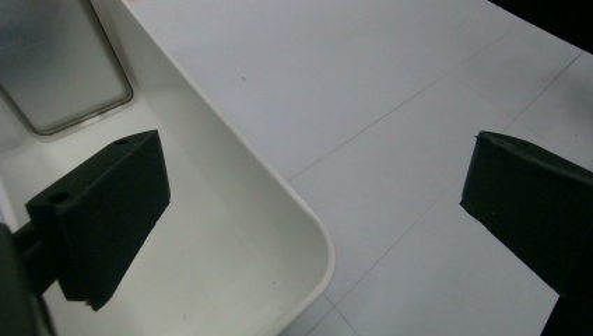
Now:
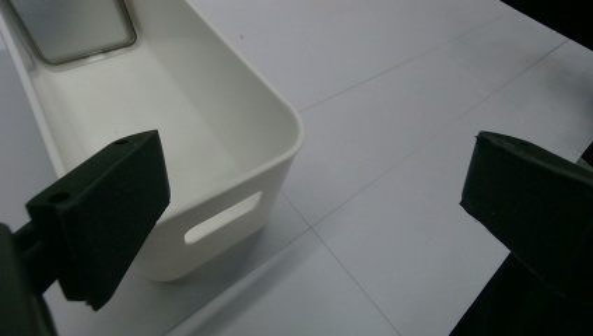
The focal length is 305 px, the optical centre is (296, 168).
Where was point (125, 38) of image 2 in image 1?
[120, 93]
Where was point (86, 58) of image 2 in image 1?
[80, 122]
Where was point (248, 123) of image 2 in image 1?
[263, 212]
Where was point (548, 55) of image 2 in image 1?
[564, 71]
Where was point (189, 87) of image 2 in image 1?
[194, 154]
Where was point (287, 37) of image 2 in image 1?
[292, 75]
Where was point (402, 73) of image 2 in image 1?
[415, 107]
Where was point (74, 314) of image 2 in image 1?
out of view
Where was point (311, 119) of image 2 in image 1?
[324, 173]
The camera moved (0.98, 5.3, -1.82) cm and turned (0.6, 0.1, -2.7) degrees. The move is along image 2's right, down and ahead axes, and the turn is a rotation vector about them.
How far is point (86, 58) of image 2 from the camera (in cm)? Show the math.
In image 1: (80, 122)
Lens distortion: small
Without the rotation = (80, 122) rotated by (-0.6, -0.1, 2.7) degrees = (82, 115)
Shift in y = 115 - 58 = 57 px
Pixels from centre = 115 - 168 = -53 px
Depth = (focal length * move down - pixels from centre * move ahead) / shift = (305 * 5.3 - (-53) * (-1.82)) / 57 = (1616.5 - 96.46) / 57 = 1520.04 / 57 = 26.7 cm
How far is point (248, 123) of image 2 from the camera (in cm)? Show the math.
In image 1: (263, 212)
Lens distortion: small
Without the rotation = (263, 212) rotated by (-0.6, -0.1, 2.7) degrees = (260, 214)
Shift in y = 214 - 123 = 91 px
Pixels from centre = 214 - 168 = 46 px
Depth = (focal length * move down - pixels from centre * move ahead) / shift = (305 * 5.3 - 46 * (-1.82)) / 91 = (1616.5 - (-83.72)) / 91 = 1700.22 / 91 = 18.7 cm
